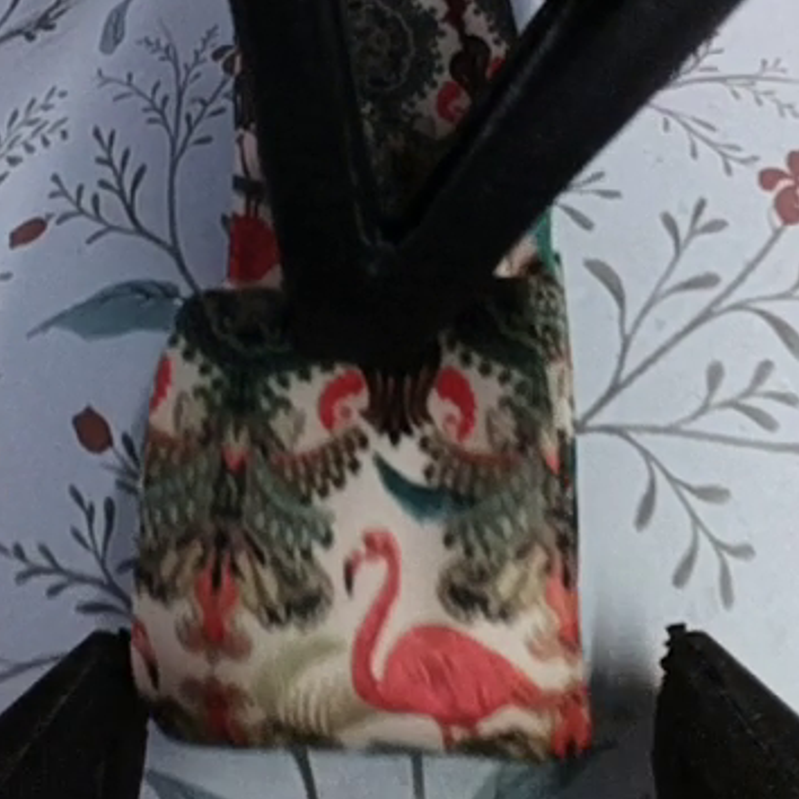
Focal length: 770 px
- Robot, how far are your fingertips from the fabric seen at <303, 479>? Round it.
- Around 3 centimeters, I'd say.
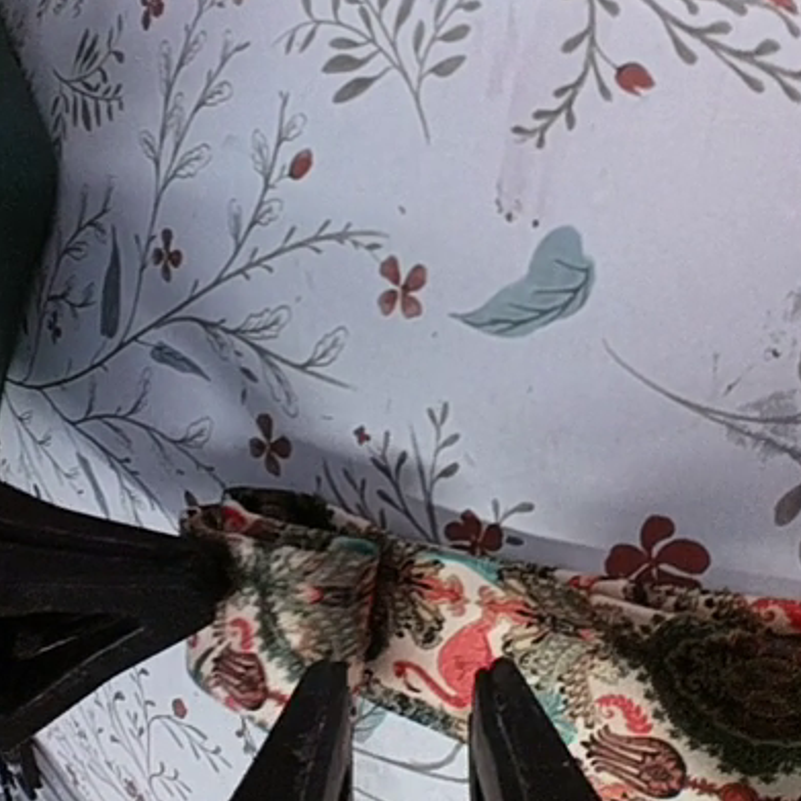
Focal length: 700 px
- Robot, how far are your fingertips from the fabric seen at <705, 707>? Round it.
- Around 5 centimeters, I'd say.
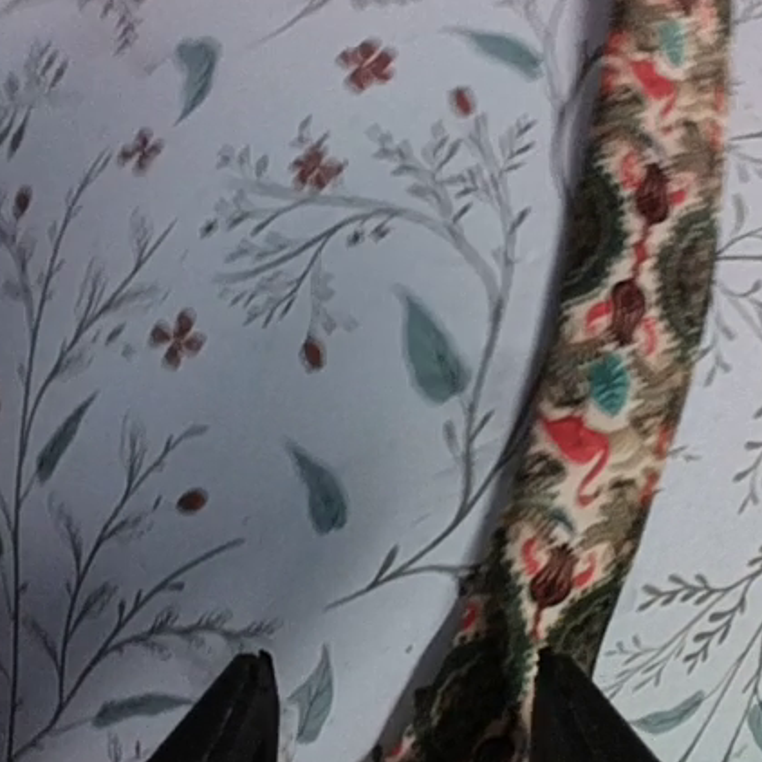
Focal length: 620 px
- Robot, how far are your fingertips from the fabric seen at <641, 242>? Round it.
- Around 13 centimeters, I'd say.
